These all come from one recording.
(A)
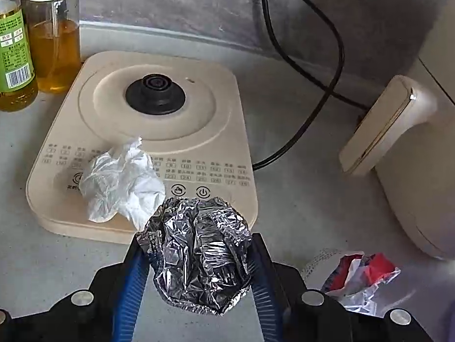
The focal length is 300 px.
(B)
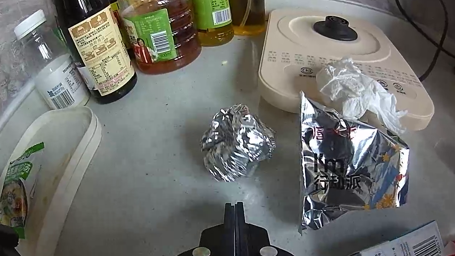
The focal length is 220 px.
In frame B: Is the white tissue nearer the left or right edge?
right
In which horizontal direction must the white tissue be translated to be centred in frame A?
right
